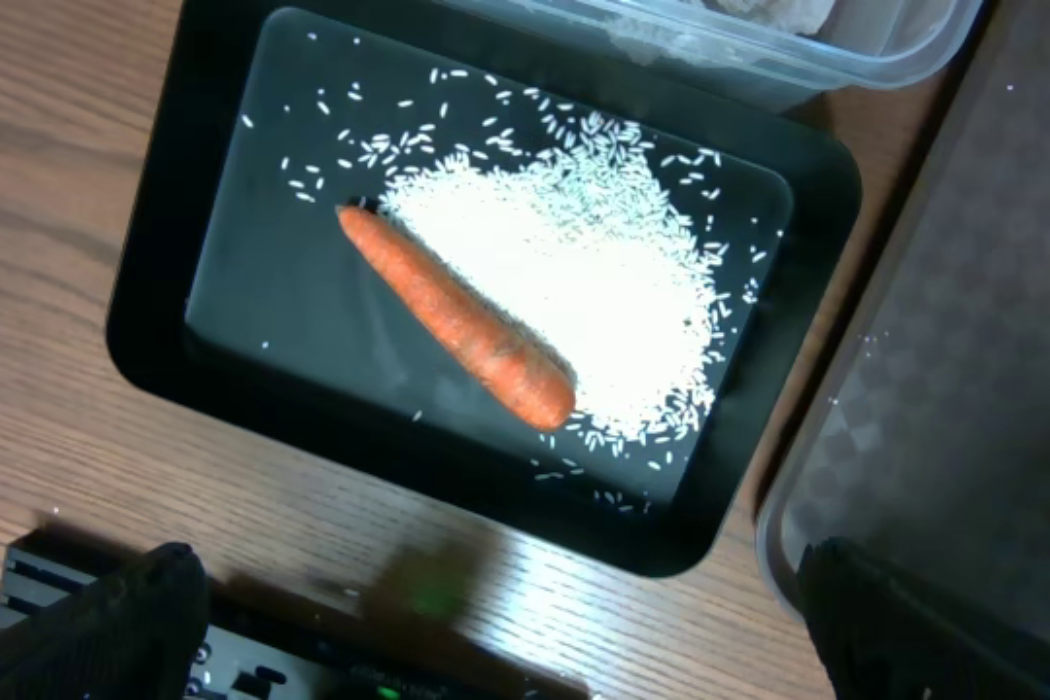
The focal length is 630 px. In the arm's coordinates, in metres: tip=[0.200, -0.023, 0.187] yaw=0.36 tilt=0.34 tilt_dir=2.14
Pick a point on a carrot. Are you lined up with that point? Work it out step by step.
Carrot: pixel (496, 352)
Spot straight below the gripper: (526, 380)
Gap right in the image ~ -0.012 m
Gap up in the image ~ 0.011 m
Image right, in the arm's axes = (cos(yaw), sin(yaw)) = (cos(0.36), sin(0.36)) = (0.936, 0.352)
Image up, in the arm's axes = (-sin(yaw), cos(yaw)) = (-0.352, 0.936)
Move = gap right * image right + gap up * image up = -0.012 * (0.936, 0.352) + 0.011 * (-0.352, 0.936) = (-0.015, 0.006) m
Goal = tip + move = (0.200, -0.023) + (-0.015, 0.006) = (0.185, -0.017) m
Distance to move = sqrt((-0.015)**2 + 0.006**2) = 0.016 m
Lined up (within 0.02 m)? 0.016 < 0.02, so yes
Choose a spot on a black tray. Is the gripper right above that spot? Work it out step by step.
Black tray: pixel (263, 343)
Spot straight below the gripper: (526, 380)
Gap right in the image ~ -0.126 m
Gap up in the image ~ 0.011 m
Image right, in the arm's axes = (cos(yaw), sin(yaw)) = (cos(0.36), sin(0.36)) = (0.936, 0.352)
Image up, in the arm's axes = (-sin(yaw), cos(yaw)) = (-0.352, 0.936)
Move = gap right * image right + gap up * image up = -0.126 * (0.936, 0.352) + 0.011 * (-0.352, 0.936) = (-0.122, -0.034) m
Goal = tip + move = (0.200, -0.023) + (-0.122, -0.034) = (0.078, -0.057) m
Distance to move = sqrt((-0.122)**2 + (-0.034)**2) = 0.127 m
Lined up (within 0.02 m)? 0.127 >= 0.02, so no
